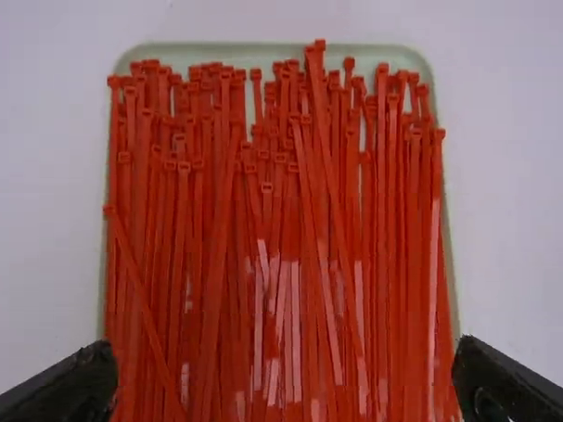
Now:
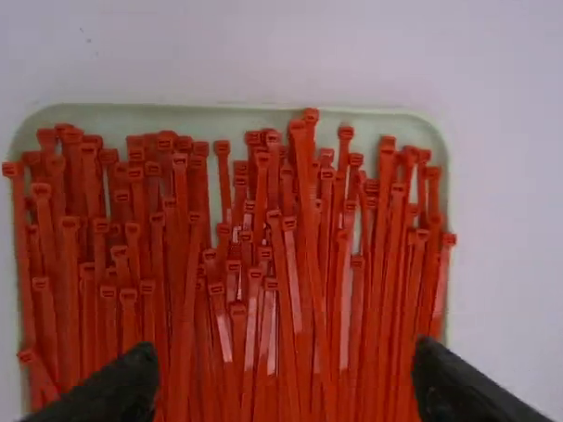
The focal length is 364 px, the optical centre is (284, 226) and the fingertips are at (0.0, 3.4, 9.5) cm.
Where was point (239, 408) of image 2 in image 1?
[268, 268]
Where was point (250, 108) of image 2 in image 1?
[276, 43]
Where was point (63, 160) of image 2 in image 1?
[145, 78]
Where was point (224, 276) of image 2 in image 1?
[256, 161]
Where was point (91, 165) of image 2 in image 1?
[164, 81]
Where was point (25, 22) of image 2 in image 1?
out of view
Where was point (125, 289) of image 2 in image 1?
[182, 162]
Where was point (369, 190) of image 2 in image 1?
[370, 102]
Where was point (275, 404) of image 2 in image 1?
[298, 268]
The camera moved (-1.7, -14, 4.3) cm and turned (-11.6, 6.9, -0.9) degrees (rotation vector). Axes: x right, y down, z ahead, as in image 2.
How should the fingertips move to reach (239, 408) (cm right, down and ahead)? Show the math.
Match in image 1: (268, 268)
Lens distortion: small
Corrected for the turn = (268, 268) rotated by (11.6, -6.9, 0.9) degrees = (224, 193)
Shift in y = 193 - 408 = -215 px
Pixels from centre = 193 - 226 = -33 px
Depth = (focal length * move down - pixels from centre * move ahead) / shift = (364 * (-14) - (-33) * 4.3) / (-215) = (-5096 - (-141.9)) / (-215) = -4954.1 / (-215) = 23.0 cm
Right of the camera ≈ -2.9 cm
Down from the camera ≈ 11.6 cm
From the fingertips = (right, down, depth) - fingertips = (-2.9, 11.6, 23.0) - (0.0, 3.4, 9.5) = (-2.9, 8.2, 13.5) cm
Between the fingers? no
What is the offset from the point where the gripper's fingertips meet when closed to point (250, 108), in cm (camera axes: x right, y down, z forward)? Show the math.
Match in image 1: (276, 43)
Lens distortion: small
Corrected for the turn = (276, 43) rotated by (11.6, -6.9, 0.9) degrees = (231, -65)
Shift in y = -65 - 108 = -173 px
Pixels from centre = -65 - 226 = -291 px
Depth = (focal length * move down - pixels from centre * move ahead) / shift = (364 * (-14) - (-291) * 4.3) / (-173) = (-5096 - (-1251.3)) / (-173) = -3844.7 / (-173) = 22.2 cm
Right of the camera = (x - centre x) * depth / focal length = (250 - 284) * 22.2 / 364 = -2.1 cm
Down from the camera = (y - centre y) * depth / focal length = (108 - 226) * 22.2 / 364 = -7.2 cm
From the fingertips = (right, down, depth) - fingertips = (-2.1, -7.2, 22.2) - (0.0, 3.4, 9.5) = (-2.1, -10.6, 12.7) cm
Between the fingers? no
